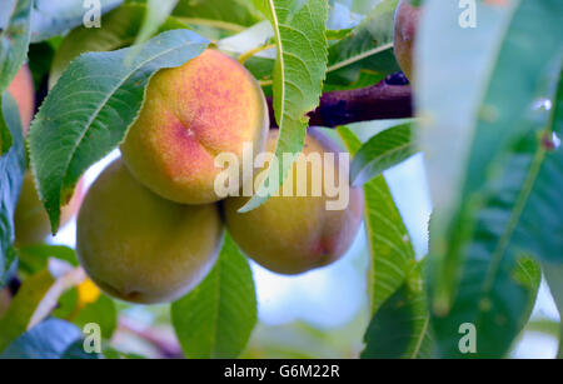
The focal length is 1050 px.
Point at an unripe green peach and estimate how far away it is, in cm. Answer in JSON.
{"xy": [194, 126], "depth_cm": 42.4}
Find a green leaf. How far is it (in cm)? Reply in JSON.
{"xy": [96, 110], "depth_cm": 40.5}
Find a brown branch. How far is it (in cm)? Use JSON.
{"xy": [360, 105], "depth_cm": 47.3}
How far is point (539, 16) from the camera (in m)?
0.29
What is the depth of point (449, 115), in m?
0.27
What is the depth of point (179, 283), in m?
0.49
